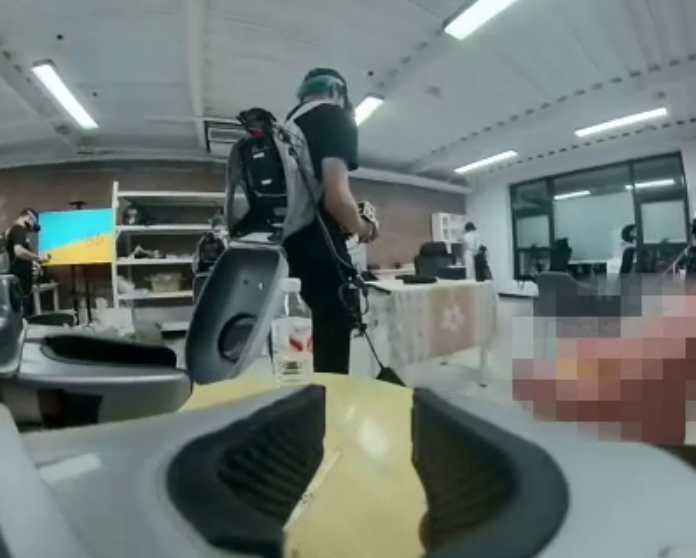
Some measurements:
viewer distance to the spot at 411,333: 1.52m
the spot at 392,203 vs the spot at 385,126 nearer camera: the spot at 385,126
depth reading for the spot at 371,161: 4.67m
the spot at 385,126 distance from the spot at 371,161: 1.29m
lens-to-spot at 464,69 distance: 2.07m
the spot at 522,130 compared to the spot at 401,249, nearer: the spot at 522,130
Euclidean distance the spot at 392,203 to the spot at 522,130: 2.63m
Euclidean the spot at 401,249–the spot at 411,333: 3.68m
